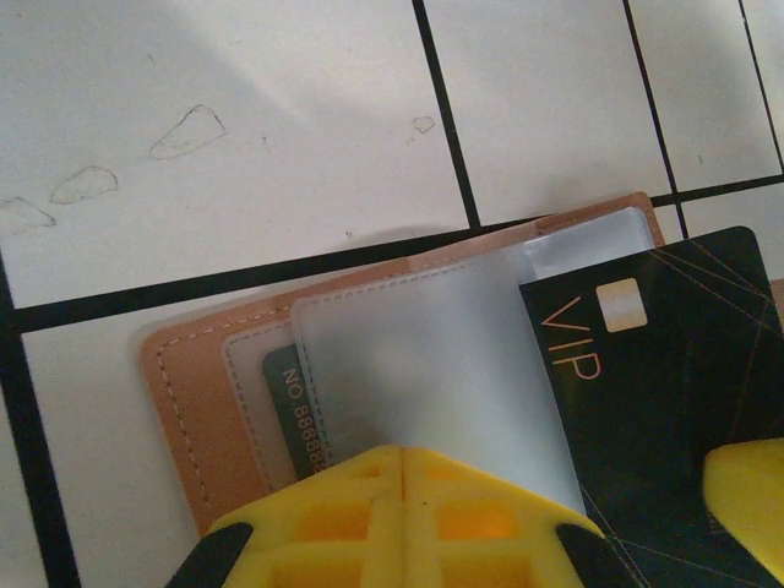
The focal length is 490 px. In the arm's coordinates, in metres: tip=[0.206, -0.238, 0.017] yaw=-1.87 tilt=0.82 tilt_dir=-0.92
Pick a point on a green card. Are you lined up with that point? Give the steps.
Green card: pixel (292, 404)
Going straight down, the gripper lands at: (372, 466)
Offset right in the image: about -0.019 m
Offset up in the image: about 0.013 m
Image right, in the arm's axes = (cos(yaw), sin(yaw)) = (cos(-1.87), sin(-1.87)) = (-0.295, -0.956)
Image up, in the arm's axes = (-sin(yaw), cos(yaw)) = (0.956, -0.295)
Move = offset right * image right + offset up * image up = -0.019 * (-0.295, -0.956) + 0.013 * (0.956, -0.295) = (0.018, 0.014) m
New position = tip + move = (0.206, -0.238) + (0.018, 0.014) = (0.224, -0.224) m
Length of the move = sqrt(0.018^2 + 0.014^2) = 0.023 m
Lined up (within 0.02 m)? 0.023 >= 0.02, so no
